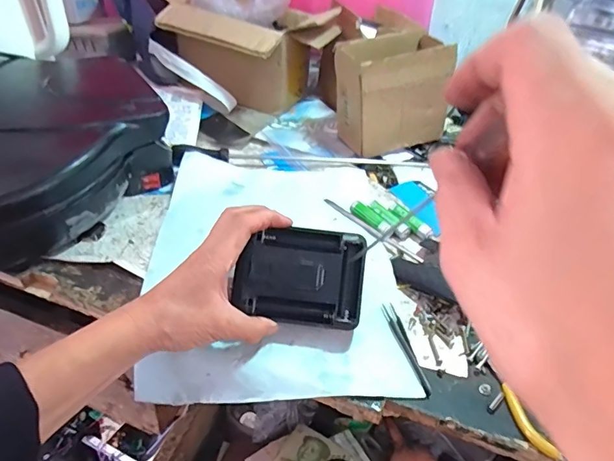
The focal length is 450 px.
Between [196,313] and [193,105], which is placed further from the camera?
[193,105]

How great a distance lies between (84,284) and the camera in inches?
17.68

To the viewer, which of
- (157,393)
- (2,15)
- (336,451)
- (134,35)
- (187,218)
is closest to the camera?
(157,393)

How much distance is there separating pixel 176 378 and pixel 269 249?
0.14 meters

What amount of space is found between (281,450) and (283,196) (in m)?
0.30

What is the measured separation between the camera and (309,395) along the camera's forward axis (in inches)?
14.79

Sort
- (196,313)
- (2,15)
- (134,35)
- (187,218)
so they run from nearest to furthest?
(196,313) < (187,218) < (2,15) < (134,35)

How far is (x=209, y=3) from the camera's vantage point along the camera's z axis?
0.74 metres

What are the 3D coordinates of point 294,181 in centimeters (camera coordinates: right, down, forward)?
(-1.7, -6.8, 63.2)

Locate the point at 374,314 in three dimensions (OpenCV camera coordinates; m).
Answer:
(0.066, 0.082, 0.441)

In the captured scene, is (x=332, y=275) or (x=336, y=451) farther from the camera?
(x=336, y=451)

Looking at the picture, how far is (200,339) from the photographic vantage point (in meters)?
0.37

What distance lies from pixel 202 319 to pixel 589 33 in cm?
51.8

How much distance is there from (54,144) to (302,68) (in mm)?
459

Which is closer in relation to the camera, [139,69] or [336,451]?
[336,451]

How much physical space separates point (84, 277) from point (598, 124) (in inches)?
18.09

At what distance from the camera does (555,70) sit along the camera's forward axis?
12.8 centimetres

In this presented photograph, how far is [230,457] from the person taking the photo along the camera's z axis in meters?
0.46

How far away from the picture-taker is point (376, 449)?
501 millimetres

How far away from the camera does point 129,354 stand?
34.8cm

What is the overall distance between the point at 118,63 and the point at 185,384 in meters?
0.45

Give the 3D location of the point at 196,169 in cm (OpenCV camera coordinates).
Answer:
(-14.5, -8.1, 59.6)

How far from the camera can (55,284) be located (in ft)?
1.48
